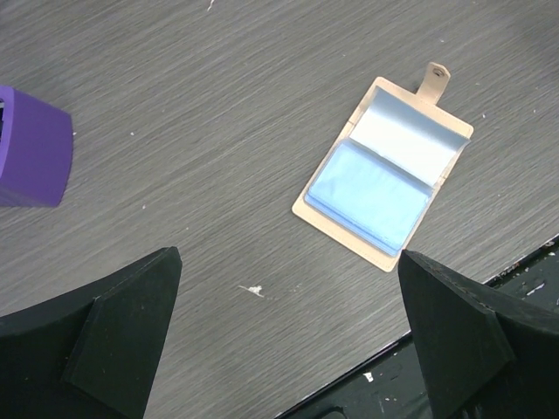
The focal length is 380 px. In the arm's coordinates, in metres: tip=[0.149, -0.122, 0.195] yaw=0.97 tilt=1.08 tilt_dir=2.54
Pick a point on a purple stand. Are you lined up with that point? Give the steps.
Purple stand: pixel (3, 168)
Spot straight below the gripper: (292, 274)
Error right in the image ≈ -0.221 m
Error up in the image ≈ 0.079 m
Image right, in the arm's axes = (cos(yaw), sin(yaw)) = (cos(0.97), sin(0.97)) = (0.565, 0.825)
Image up, in the arm's axes = (-sin(yaw), cos(yaw)) = (-0.825, 0.565)
Move = error right × image right + error up × image up = -0.221 × (0.565, 0.825) + 0.079 × (-0.825, 0.565) = (-0.190, -0.138) m
Target = tip + move = (0.149, -0.122) + (-0.190, -0.138) = (-0.041, -0.260) m
Distance to move = √((-0.190)² + (-0.138)²) = 0.235 m
Lined up (within 0.02 m)? 0.235 ≥ 0.02, so no
